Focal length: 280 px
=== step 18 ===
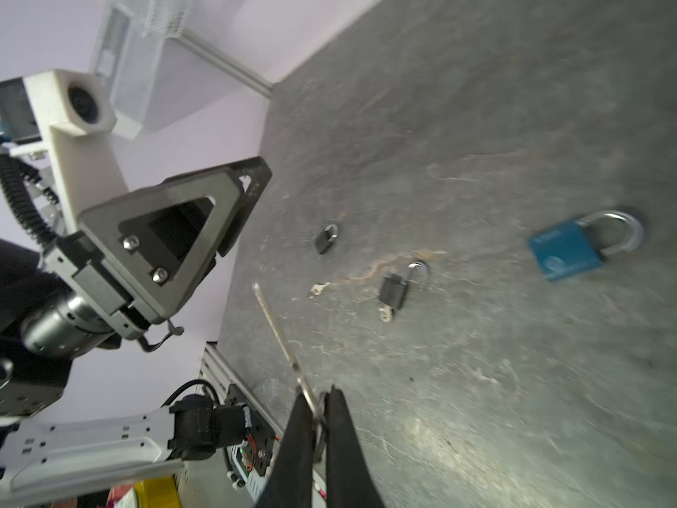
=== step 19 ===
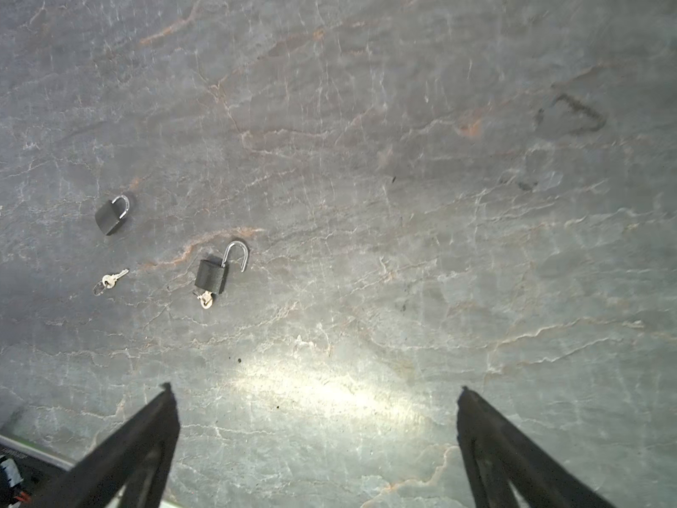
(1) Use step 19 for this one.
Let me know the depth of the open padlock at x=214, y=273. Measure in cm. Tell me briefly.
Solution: It's 30.1 cm away.
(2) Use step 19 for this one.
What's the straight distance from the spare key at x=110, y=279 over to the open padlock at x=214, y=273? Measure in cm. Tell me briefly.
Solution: It's about 15.8 cm.
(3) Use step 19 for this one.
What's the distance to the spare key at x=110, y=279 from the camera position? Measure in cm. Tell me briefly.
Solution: Maybe 34.0 cm.
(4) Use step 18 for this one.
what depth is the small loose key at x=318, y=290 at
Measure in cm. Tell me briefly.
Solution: I'd say 47.0 cm.
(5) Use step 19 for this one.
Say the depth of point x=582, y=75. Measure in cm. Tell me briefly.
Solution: About 24.9 cm from the camera.
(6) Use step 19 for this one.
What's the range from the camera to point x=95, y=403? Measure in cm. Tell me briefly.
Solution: The camera is 34.5 cm from point x=95, y=403.
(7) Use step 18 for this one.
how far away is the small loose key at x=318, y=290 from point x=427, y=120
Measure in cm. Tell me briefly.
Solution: The distance is about 27.8 cm.
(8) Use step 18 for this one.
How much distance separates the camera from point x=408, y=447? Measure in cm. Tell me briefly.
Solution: Around 31.3 cm.
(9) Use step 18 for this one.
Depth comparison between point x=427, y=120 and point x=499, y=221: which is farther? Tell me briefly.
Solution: That would be point x=427, y=120.
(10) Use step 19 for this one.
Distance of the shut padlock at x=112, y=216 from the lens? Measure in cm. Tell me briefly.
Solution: Somewhere near 33.3 cm.
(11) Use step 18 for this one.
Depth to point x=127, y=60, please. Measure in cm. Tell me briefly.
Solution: 50.1 cm or so.
